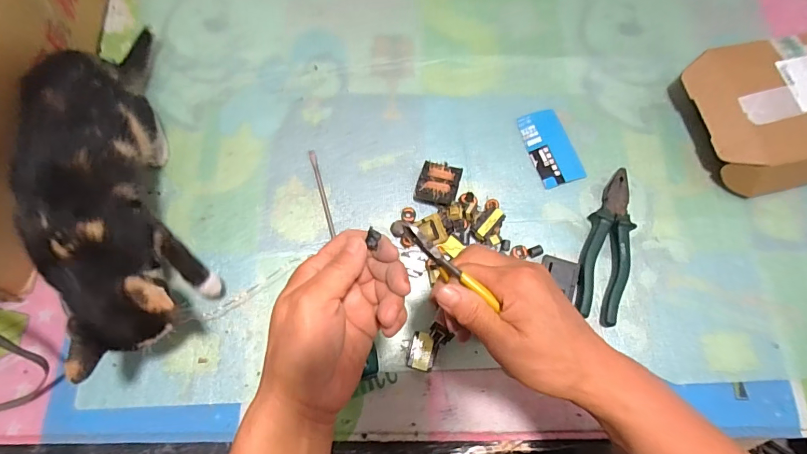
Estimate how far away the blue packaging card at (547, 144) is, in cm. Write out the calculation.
Edges: (533, 112), (567, 183)
Real span across the line of sight ≈ 10.4 cm
Apparent span = sqrt((567 - 533)^2 + (183 - 112)^2) = 79 px
Focal length ≈ 410 px
Depth = focal length * real span / apparent span = 410 * 10.4 / 79 = 54.0 cm
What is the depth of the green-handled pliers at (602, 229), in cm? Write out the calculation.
Edges: (622, 168), (600, 323)
Real span across the line of sight ≈ 19.0 cm
Apparent span = sqrt((622 - 600)^2 + (323 - 168)^2) = 157 px
Depth = focal length * real span / apparent span = 410 * 19.0 / 157 = 49.6 cm
